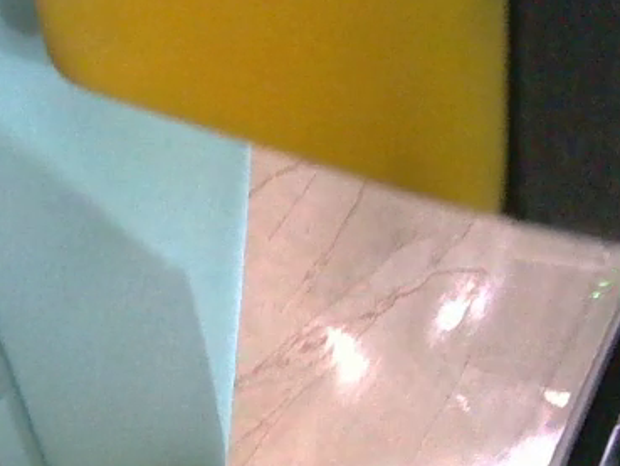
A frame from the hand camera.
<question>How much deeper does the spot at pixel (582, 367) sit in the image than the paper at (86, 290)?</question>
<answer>7.1 inches</answer>
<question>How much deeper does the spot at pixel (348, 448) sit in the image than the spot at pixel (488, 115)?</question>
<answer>3.4 inches</answer>
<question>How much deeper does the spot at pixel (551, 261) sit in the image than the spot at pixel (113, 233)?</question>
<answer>5.2 inches</answer>
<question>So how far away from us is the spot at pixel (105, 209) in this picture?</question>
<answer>2.8 inches</answer>
